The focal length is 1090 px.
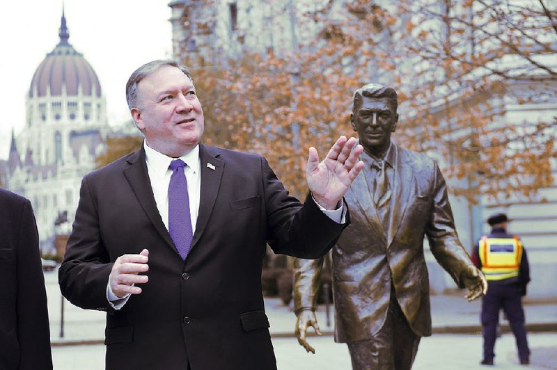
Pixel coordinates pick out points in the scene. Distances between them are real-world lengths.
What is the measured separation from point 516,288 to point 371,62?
14.4 meters

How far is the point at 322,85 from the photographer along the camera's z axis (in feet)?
80.7

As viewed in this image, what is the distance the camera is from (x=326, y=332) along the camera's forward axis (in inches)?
755

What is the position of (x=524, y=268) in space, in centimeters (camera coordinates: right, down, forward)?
(326, 110, 1438)

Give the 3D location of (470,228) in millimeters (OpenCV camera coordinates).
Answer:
(4965, 1126, 28109)

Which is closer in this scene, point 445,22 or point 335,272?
point 335,272

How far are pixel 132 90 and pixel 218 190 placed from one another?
0.58m

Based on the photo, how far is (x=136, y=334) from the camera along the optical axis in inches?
166

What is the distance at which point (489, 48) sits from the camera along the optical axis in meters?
17.8

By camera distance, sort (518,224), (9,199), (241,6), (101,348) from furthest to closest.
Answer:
1. (241,6)
2. (518,224)
3. (101,348)
4. (9,199)

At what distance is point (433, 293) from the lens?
28.9 m

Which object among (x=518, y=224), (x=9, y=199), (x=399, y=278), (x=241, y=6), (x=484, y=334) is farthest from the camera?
(x=241, y=6)

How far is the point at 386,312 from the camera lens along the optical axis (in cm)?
657

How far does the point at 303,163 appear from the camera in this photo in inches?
901

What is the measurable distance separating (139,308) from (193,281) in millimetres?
239

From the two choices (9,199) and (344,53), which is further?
(344,53)

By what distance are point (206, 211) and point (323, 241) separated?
1.68 feet

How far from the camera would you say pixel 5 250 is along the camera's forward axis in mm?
4215

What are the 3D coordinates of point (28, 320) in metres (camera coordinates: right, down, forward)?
(-0.96, 0.52, 4.19)

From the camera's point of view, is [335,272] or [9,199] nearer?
[9,199]

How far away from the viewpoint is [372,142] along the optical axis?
22.4 ft

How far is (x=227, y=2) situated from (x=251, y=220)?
107ft

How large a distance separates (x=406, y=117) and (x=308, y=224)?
1877 centimetres
